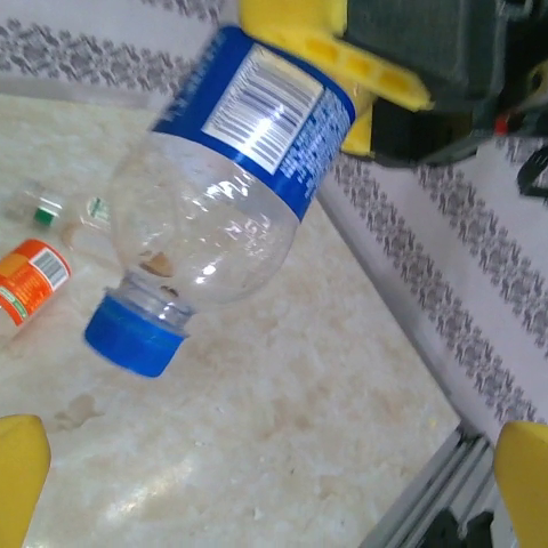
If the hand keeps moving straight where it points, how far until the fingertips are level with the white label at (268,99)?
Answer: The along-axis distance from the fingertips to the white label at (268,99) works out to 0.080 m.
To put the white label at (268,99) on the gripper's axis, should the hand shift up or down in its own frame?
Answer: To aim directly at the white label at (268,99), the end effector must shift, in its own frame, up.
